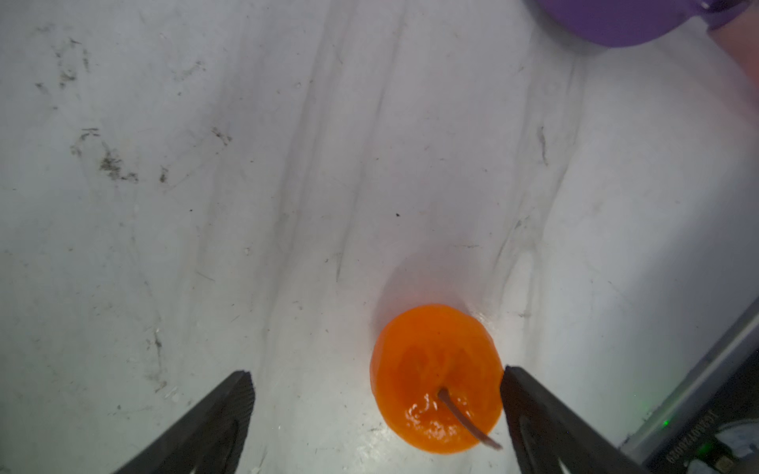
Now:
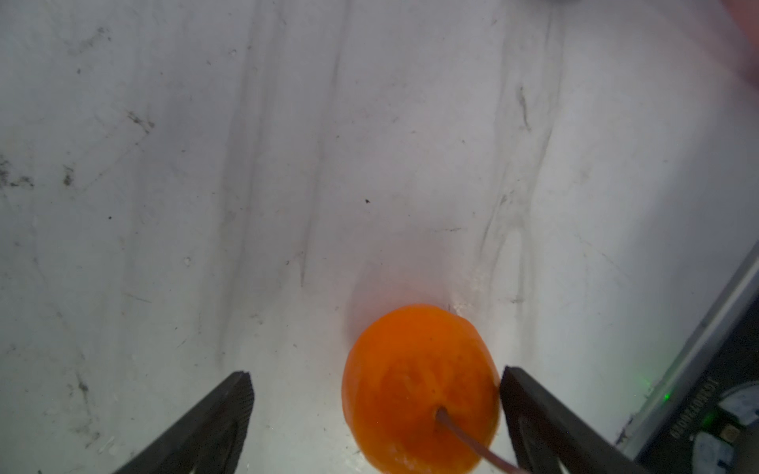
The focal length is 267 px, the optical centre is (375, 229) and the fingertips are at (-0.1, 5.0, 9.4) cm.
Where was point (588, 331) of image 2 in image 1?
[590, 351]
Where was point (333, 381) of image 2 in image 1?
[356, 364]
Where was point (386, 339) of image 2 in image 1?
[404, 331]
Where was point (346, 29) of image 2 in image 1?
[392, 69]
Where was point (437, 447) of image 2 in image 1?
[438, 421]
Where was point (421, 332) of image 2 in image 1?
[433, 328]
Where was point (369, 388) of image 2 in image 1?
[387, 368]
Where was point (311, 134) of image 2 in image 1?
[355, 155]
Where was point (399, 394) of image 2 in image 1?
[410, 376]
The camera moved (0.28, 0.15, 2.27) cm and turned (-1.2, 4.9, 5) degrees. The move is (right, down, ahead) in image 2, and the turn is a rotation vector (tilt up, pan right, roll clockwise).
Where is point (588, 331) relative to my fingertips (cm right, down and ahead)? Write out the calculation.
Same point in image 1: (590, 351)
Lens distortion: small
Corrected for the turn = (590, 351) rotated by (1.2, -4.9, -5) degrees = (562, 320)
Parallax in x = 562 − 588 = -26 px
Pixels from centre = 562 − 375 = 187 px
Depth = (focal length × move right − pixels from centre × move ahead) / parallax = (267 × 0.28 − 187 × 2.27) / (-26) = (74.76 − 424.49) / (-26) = -349.73 / (-26) = 13.5 cm
Right of the camera ≈ 10.8 cm
Down from the camera ≈ 4.8 cm
Offset = (right, down, depth) − fingertips = (10.8, 4.8, 13.5) − (-0.1, 5.0, 9.4) = (10.9, -0.2, 4.1) cm
Is that point where the fingertips would close? no
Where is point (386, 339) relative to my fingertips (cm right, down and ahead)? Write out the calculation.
Same point in image 1: (404, 331)
Lens distortion: small
Corrected for the turn = (404, 331) rotated by (1.2, -4.9, -5) degrees = (389, 322)
Parallax in y = 322 − 339 = -17 px
Pixels from centre = 322 − 229 = 93 px
Depth = (focal length × move down − pixels from centre × move ahead) / parallax = (267 × 0.15 − 93 × 2.27) / (-17) = (40.05 − 211.11) / (-17) = -171.06 / (-17) = 10.1 cm
Right of the camera ≈ 0.4 cm
Down from the camera ≈ 3.9 cm
Offset = (right, down, depth) − fingertips = (0.4, 3.9, 10.1) − (-0.1, 5.0, 9.4) = (0.5, -1.1, 0.7) cm
Is that point where the fingertips would close? maybe
